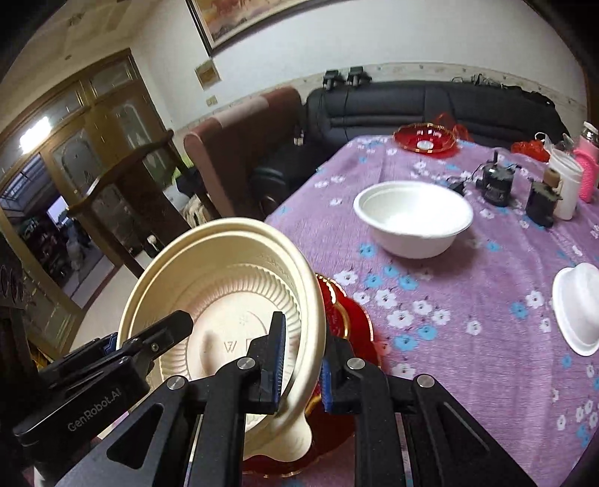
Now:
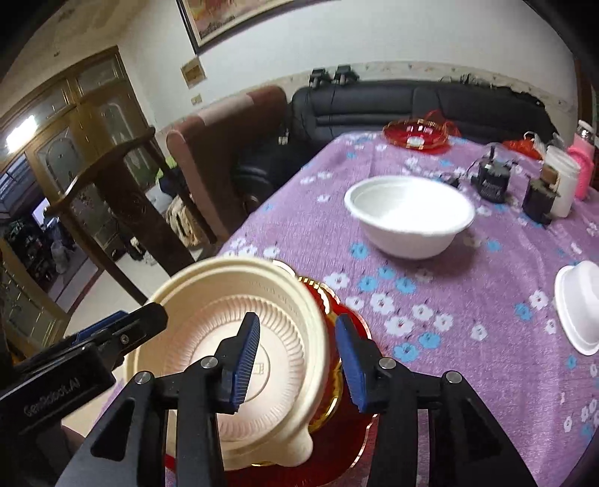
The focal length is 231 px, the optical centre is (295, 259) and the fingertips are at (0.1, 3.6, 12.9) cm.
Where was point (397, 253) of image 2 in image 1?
[400, 253]
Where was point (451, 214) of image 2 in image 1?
[451, 218]
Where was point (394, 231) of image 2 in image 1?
[396, 233]
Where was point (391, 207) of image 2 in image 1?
[396, 211]
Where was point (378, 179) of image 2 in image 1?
[387, 183]
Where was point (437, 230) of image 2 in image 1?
[435, 233]
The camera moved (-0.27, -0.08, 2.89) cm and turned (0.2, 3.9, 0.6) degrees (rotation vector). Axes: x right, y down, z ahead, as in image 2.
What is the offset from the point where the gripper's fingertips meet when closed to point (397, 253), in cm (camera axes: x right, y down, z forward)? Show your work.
In image 1: (400, 253)
Lens distortion: too large to triangulate
Depth ~ 22.2 cm
Right of the camera ~ 10.5 cm
Down from the camera ~ -0.6 cm
From the fingertips = (right, down, depth) - fingertips = (10.5, -0.6, 22.2) - (0.1, 3.6, 12.9) = (10.4, -4.2, 9.3) cm
Would the fingertips close on that exact spot? no
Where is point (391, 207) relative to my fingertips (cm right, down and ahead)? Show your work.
In image 1: (396, 211)
Lens distortion: too large to triangulate
Depth ~ 28.2 cm
Right of the camera ~ 12.8 cm
Down from the camera ~ -6.8 cm
From the fingertips = (right, down, depth) - fingertips = (12.8, -6.8, 28.2) - (0.1, 3.6, 12.9) = (12.7, -10.4, 15.3) cm
Would the fingertips close on that exact spot? no
